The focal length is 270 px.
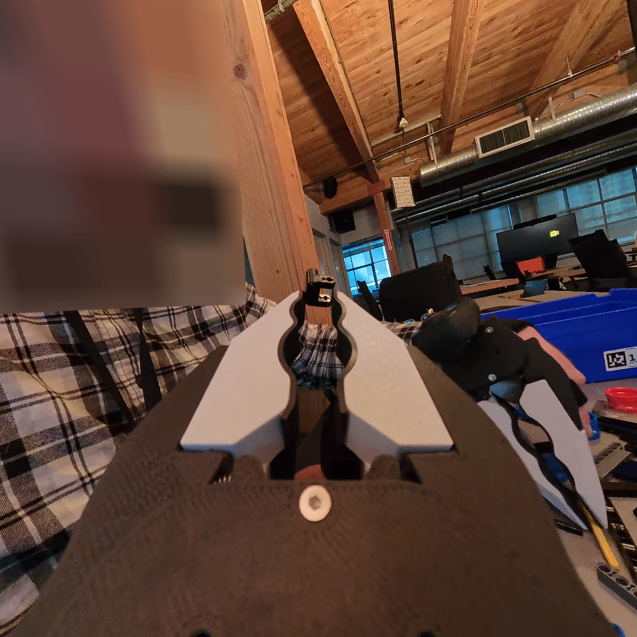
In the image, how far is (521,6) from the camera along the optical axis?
263.9 cm

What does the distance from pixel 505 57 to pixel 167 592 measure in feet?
16.525

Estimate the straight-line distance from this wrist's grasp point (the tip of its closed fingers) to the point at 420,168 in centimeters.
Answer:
520.2

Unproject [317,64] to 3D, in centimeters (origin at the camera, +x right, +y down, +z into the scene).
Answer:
(-1.2, -265.9, 279.8)

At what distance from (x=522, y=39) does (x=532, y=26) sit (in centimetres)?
14.3

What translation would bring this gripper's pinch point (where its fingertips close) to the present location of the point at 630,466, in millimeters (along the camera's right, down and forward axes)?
(270, 143, 79)

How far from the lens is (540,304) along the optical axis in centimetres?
56.8

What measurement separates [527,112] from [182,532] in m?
6.024

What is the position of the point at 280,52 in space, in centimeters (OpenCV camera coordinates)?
(-37.0, -258.9, 260.2)

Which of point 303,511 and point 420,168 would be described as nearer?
point 303,511

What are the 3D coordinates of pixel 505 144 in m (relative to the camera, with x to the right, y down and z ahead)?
(2.688, -2.507, 3.843)

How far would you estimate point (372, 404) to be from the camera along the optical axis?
73 millimetres

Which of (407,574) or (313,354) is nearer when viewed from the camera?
(407,574)

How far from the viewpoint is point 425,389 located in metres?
0.078

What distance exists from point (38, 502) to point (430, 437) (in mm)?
258

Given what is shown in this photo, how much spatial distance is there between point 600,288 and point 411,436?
10.477ft

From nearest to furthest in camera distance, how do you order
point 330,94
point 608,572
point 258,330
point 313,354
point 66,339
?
point 258,330 < point 608,572 < point 66,339 < point 313,354 < point 330,94

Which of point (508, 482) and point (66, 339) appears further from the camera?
point (66, 339)

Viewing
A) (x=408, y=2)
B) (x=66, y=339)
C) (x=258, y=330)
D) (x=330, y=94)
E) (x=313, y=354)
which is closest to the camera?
(x=258, y=330)

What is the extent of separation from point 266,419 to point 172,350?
28.1 cm

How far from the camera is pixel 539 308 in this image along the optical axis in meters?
0.568

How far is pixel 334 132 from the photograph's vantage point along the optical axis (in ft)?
12.806

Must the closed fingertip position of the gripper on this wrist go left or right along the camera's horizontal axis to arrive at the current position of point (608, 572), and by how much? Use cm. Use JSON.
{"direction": "right", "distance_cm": 17.2}

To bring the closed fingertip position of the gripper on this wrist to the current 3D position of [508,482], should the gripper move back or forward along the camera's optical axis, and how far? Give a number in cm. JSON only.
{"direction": "back", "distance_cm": 9.6}

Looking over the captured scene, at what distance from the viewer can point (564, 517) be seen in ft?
0.669

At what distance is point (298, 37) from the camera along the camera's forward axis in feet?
8.217

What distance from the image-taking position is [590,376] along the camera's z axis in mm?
392
